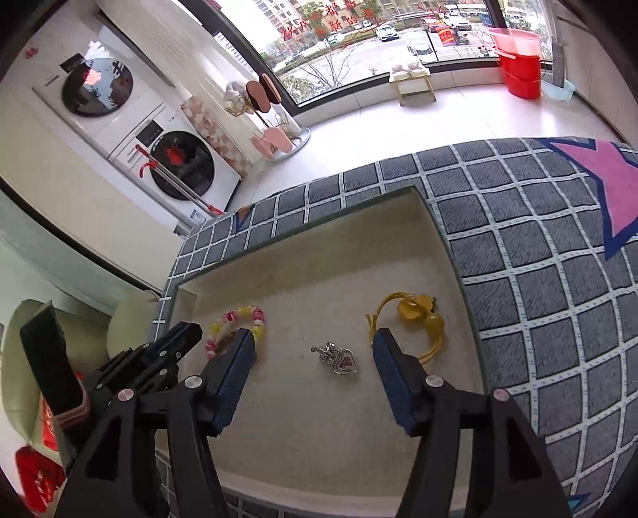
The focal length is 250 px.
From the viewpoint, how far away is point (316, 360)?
0.17 metres

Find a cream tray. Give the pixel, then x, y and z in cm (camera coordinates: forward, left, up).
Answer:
[319,279], at (20.8, -0.6, -0.6)

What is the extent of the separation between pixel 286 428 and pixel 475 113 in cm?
156.5

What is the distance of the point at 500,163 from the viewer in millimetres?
164

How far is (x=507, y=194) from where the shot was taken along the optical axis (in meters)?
0.15

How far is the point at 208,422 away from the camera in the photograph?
0.06 metres

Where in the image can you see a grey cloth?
(538, 259)

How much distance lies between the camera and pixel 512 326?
0.12 m

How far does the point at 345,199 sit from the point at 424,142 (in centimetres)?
109.8

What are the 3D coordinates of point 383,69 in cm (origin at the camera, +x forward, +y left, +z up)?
(123.2, -50.3, 142.5)

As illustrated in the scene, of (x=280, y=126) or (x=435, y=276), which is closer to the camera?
(x=435, y=276)

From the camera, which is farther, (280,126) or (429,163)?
(280,126)

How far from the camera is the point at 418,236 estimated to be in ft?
0.56

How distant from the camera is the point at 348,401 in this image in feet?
0.48

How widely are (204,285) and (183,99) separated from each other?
6.097 ft

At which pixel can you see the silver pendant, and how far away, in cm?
(339, 358), 16.0 cm

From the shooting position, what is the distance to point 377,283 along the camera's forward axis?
0.18m

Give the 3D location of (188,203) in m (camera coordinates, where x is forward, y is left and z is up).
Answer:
(1.334, 0.760, 0.422)

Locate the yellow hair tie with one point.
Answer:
(419, 318)

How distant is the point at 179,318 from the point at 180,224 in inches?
49.82

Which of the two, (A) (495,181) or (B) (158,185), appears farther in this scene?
(B) (158,185)
